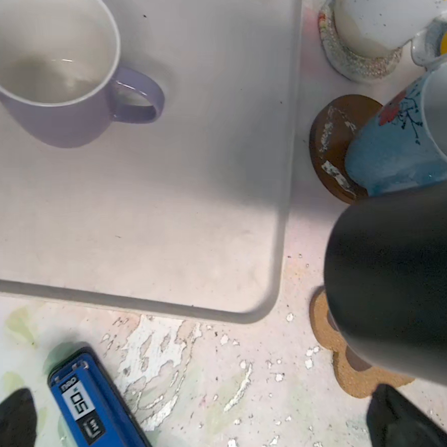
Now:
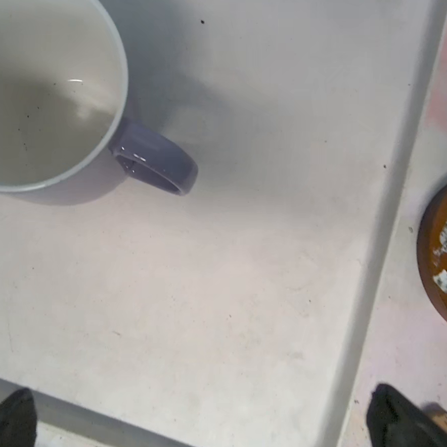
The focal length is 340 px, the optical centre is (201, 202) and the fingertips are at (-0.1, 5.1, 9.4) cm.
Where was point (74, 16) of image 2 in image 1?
[75, 8]
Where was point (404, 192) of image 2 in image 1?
[297, 116]
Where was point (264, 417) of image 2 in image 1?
[231, 276]
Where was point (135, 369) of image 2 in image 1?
[136, 259]
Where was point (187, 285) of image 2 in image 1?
[164, 196]
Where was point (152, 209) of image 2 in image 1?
[130, 147]
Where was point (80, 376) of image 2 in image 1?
[96, 271]
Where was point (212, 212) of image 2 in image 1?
[173, 144]
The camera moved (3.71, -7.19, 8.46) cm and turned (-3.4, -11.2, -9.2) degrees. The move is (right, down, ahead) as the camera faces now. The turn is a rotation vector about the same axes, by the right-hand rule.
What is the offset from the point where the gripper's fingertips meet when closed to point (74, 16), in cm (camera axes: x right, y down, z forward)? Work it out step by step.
In image 1: (75, 8)
Lens distortion: small
Corrected for the turn = (75, 8) rotated by (3.4, 11.2, 9.2) degrees = (176, -23)
Shift in x = 176 - 74 = 102 px
Pixels from centre = 176 - 201 = -25 px
Depth = (focal length * move right - pixels from centre * move ahead) / shift = (340 * 3.71 - (-25) * 8.46) / 102 = (1261.4 - (-211.5)) / 102 = 1472.9 / 102 = 14.4 cm
Right of the camera ~ -5.4 cm
Down from the camera ~ -7.4 cm
From the fingertips = (right, down, depth) - fingertips = (-5.4, -7.4, 14.4) - (-0.1, 5.1, 9.4) = (-5.3, -12.5, 5.0) cm
Between the fingers? no
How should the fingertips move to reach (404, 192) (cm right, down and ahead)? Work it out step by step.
In image 1: (297, 116)
Lens distortion: small, but non-square pixels can throw off triangulation
Estimated depth ~ 22.0 cm
Right of the camera = (x - centre x) * depth / focal length = (404 - 201) * 22.0 / 340 = 13.1 cm
Down from the camera = (y - centre y) * depth / focal length = (192 - 202) * 22.0 / 340 = -0.6 cm
From the fingertips = (right, down, depth) - fingertips = (13.1, -0.6, 22.0) - (-0.1, 5.1, 9.4) = (13.2, -5.7, 12.6) cm
Between the fingers? no
